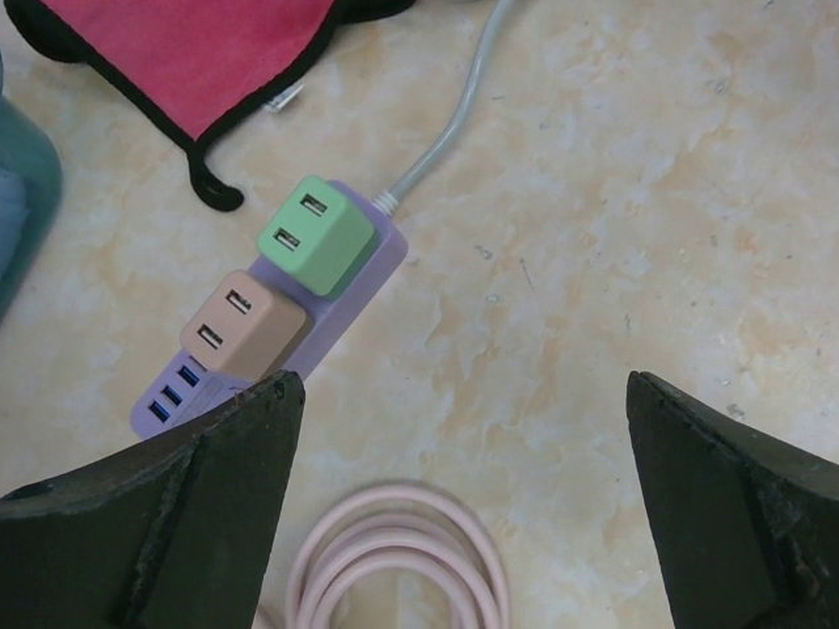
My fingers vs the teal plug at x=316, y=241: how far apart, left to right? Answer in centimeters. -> left by 5.9
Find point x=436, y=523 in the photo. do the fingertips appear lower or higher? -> higher
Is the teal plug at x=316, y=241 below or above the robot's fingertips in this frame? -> above
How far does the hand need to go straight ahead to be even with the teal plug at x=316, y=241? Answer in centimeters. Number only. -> 8.8
